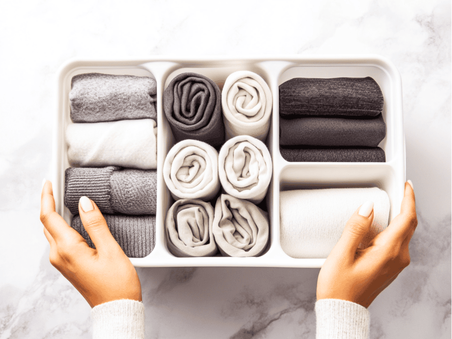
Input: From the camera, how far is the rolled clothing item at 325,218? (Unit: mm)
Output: 482mm
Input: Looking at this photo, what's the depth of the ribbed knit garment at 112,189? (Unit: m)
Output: 0.477m
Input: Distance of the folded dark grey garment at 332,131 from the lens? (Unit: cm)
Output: 48.5cm
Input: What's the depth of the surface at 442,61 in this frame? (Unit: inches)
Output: 23.3in
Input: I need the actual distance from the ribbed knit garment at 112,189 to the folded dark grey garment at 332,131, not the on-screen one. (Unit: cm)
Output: 23.6cm
